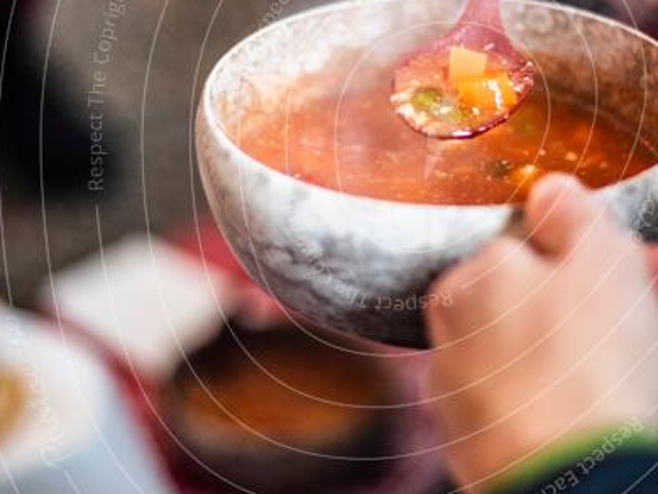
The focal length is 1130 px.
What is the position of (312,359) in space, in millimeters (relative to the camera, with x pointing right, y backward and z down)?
(-6, -400, 39)

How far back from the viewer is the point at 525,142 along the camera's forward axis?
0.37 metres

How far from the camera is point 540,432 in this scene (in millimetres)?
368

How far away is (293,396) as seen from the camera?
40cm

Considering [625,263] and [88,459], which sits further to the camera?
[88,459]

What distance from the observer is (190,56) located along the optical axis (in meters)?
0.37

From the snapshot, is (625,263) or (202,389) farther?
(202,389)

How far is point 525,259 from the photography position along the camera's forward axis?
0.33 meters

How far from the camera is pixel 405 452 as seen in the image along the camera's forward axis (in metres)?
0.40

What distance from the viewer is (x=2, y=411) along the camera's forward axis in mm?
397

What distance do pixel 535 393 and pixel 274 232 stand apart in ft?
0.35

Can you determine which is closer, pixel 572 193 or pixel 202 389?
pixel 572 193

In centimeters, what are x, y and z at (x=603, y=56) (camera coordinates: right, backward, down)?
(9, -36, -6)

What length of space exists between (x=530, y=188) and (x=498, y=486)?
0.35 feet

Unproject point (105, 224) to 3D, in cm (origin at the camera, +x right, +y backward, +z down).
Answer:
(-7, -39, -1)

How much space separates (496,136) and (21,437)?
190 millimetres

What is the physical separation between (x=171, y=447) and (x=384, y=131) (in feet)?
0.43

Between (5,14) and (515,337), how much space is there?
0.63 ft

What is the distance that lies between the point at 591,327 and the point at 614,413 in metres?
0.03

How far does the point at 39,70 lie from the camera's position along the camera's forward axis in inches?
14.7

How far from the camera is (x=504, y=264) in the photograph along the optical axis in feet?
1.08
